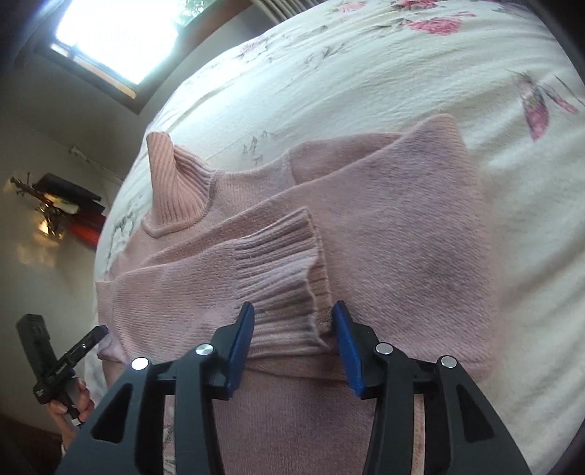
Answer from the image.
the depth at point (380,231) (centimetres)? Its depth is about 10.9 cm.
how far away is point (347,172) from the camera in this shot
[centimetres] Close to 13.0 cm.
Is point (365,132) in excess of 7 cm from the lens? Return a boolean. true
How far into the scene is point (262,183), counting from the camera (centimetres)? Depth: 16.9 cm.
